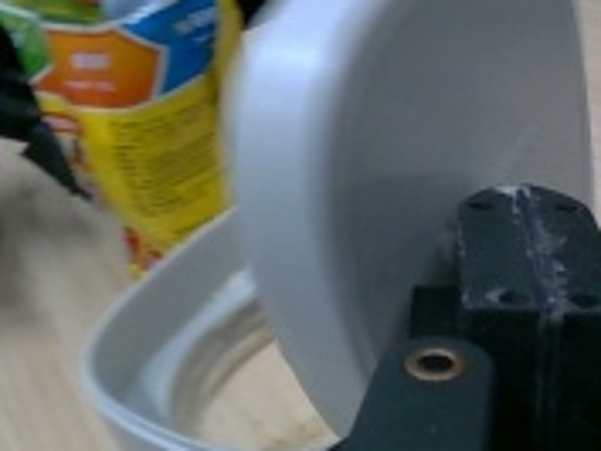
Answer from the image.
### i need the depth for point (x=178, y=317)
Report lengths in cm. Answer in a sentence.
It's 18.3 cm away.

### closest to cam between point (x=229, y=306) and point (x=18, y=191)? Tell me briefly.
Closer: point (x=229, y=306)

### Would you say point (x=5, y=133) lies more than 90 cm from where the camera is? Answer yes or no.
No.

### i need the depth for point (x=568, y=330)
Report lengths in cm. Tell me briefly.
About 7.2 cm.

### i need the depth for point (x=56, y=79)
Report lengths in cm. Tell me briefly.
Roughly 28.0 cm from the viewpoint.

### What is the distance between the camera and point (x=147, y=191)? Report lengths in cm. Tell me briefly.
Looks like 28.6 cm.

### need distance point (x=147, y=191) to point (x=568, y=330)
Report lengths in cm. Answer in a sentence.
I get 23.0 cm.

